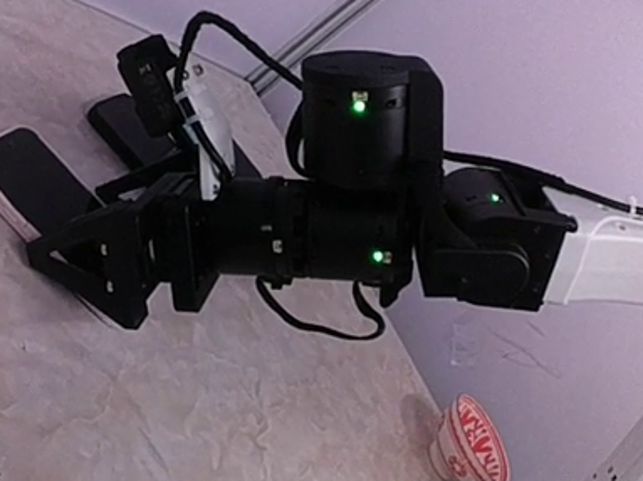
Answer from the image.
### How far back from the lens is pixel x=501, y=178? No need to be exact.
33 centimetres

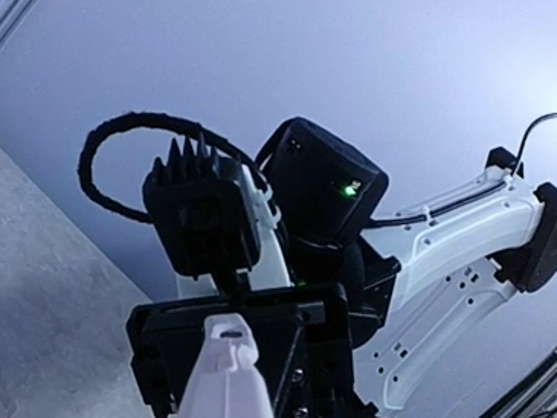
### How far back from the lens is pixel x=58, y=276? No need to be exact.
58 centimetres

